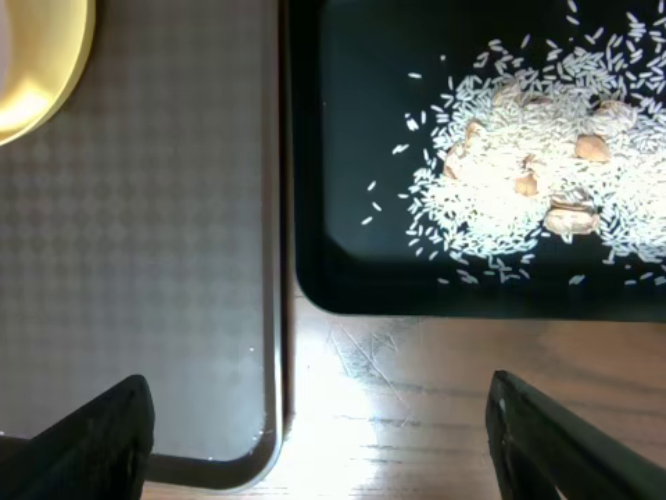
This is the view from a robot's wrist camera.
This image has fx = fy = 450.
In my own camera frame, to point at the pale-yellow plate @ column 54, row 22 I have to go up.
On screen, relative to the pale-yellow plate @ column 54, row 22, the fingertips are lower.
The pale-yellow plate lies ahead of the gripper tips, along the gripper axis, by 23.4cm.
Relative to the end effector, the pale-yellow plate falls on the left.
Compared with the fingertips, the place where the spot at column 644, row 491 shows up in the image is lower.
